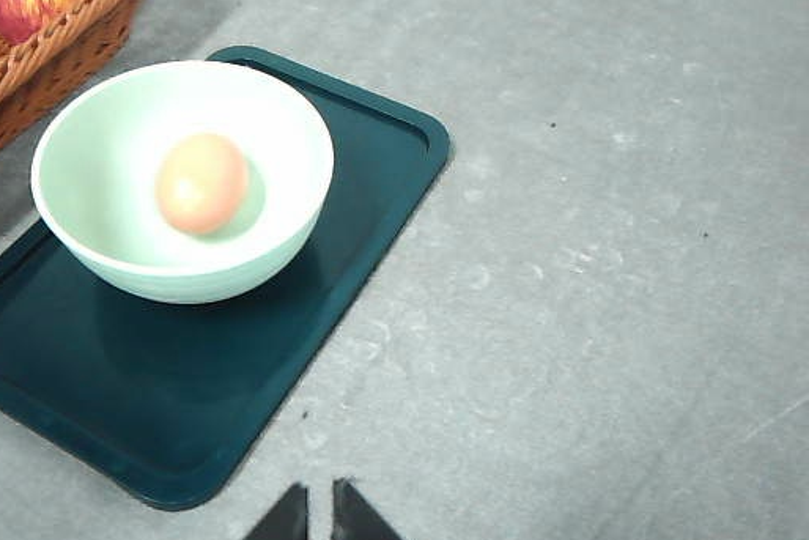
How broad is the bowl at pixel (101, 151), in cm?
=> about 13.4 cm
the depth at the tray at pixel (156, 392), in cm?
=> about 32.7 cm
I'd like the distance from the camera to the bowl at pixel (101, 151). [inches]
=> about 13.9 in
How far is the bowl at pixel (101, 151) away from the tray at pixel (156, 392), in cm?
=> about 12.4 cm
